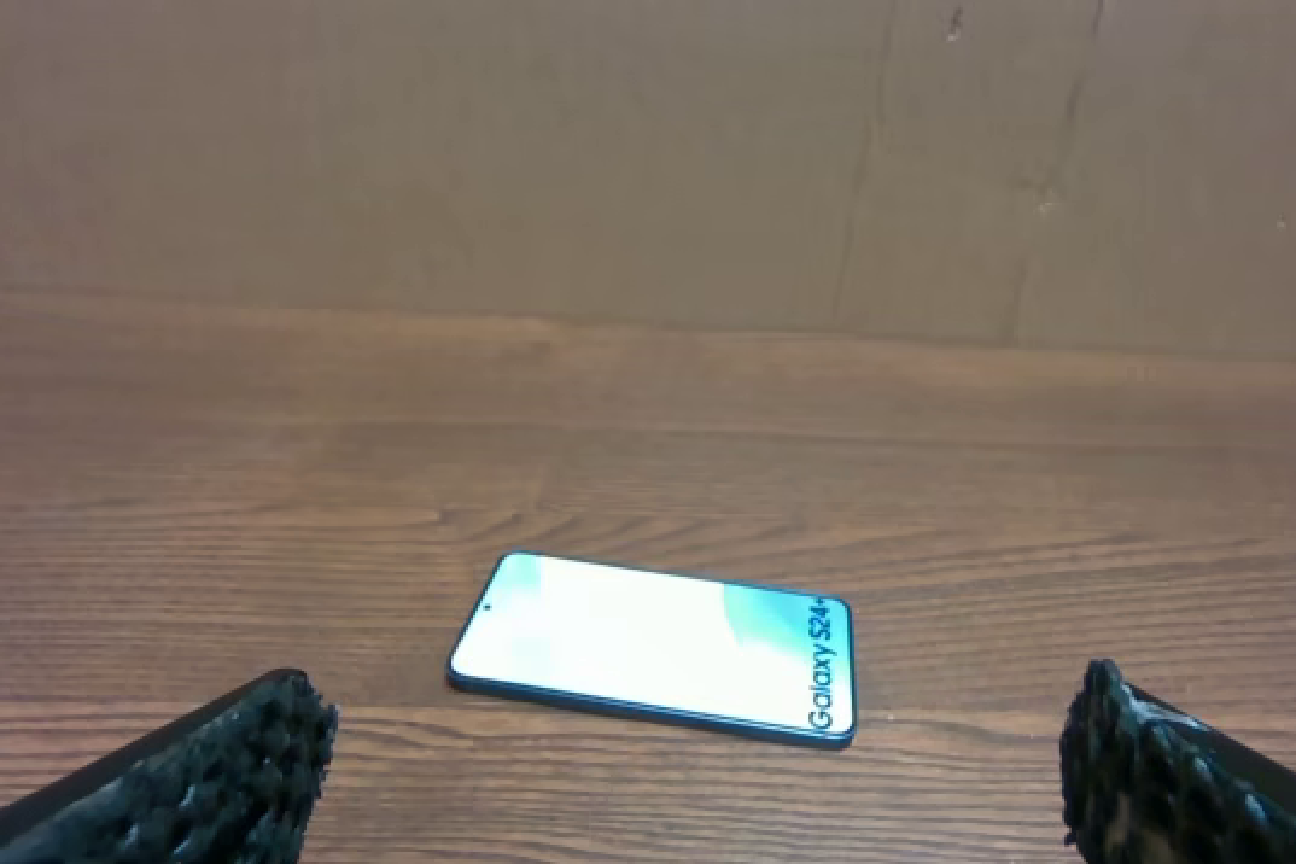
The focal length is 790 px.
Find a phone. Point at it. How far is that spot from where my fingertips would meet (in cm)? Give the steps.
Where the fingertips would meet: pixel (699, 713), depth ≈ 9.5 cm
Phone: pixel (599, 638), depth ≈ 31.8 cm
Forward = object depth - fingertip depth = 31.8 - 9.5 = 22.3 cm
Right of the fingertips ≈ -4.3 cm
Down from the fingertips ≈ 4.8 cm
Total distance = √(forward² + right² + down²) = √(22.3² + (-4.3)² + 4.8²) = 23.2 cm
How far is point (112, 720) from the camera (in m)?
0.278
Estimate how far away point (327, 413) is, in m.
0.469
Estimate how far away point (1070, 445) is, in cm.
50.6
